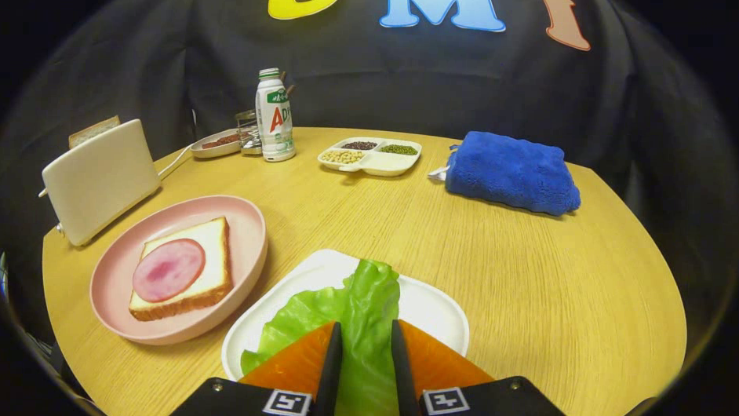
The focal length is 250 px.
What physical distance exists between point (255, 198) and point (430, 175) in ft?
0.839

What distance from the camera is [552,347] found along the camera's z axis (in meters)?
0.115

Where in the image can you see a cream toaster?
(99, 179)

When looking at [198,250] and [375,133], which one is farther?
[375,133]

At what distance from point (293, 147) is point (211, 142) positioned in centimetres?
29.7

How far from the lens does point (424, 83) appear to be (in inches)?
22.89

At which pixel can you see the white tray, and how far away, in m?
[444,311], 0.155 m

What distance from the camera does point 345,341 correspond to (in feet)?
0.398

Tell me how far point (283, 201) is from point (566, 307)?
34.5 cm

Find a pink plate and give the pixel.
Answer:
[252,248]

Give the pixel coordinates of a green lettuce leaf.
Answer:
(362, 295)

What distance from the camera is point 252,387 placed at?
5.8 centimetres

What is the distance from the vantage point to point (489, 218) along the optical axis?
0.266m

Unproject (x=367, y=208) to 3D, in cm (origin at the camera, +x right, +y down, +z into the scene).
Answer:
(-0.2, 0.0, 29.8)

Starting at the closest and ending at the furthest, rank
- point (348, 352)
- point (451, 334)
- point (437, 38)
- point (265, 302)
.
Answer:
point (348, 352) < point (451, 334) < point (265, 302) < point (437, 38)

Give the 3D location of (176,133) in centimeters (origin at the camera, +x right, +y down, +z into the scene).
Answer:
(-81.8, -37.8, 79.3)

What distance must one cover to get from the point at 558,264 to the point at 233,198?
0.361 m

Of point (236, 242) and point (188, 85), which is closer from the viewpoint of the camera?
point (236, 242)

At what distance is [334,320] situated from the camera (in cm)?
13.6

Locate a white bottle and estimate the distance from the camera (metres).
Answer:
[274, 116], 0.404 metres

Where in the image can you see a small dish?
(214, 144)

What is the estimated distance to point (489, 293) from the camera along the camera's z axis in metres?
0.173

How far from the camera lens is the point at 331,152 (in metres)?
0.434
